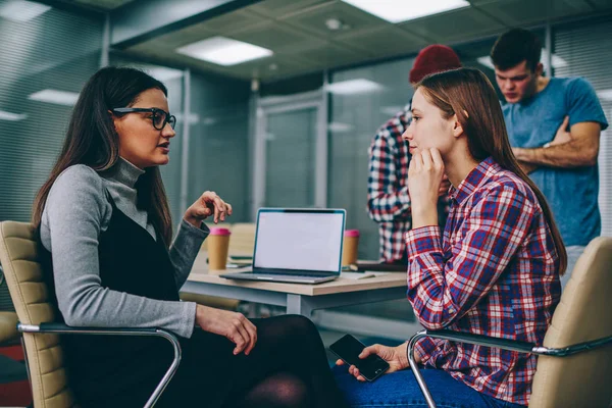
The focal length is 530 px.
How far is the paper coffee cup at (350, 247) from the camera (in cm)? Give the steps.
Opposite edges: (352, 229), (348, 265)
Physical size ~ 16.1 cm
Apparent size = sqrt((352 - 348)**2 + (265 - 229)**2) = 36 px
Depth = focal length * physical size / apparent size = 530 * 16.1 / 36 = 237.0 cm
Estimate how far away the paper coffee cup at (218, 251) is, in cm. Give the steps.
Opposite edges: (220, 226), (214, 271)
Physical size ~ 18.2 cm
Apparent size = sqrt((220 - 214)**2 + (271 - 226)**2) = 45 px
Depth = focal length * physical size / apparent size = 530 * 18.2 / 45 = 214.4 cm
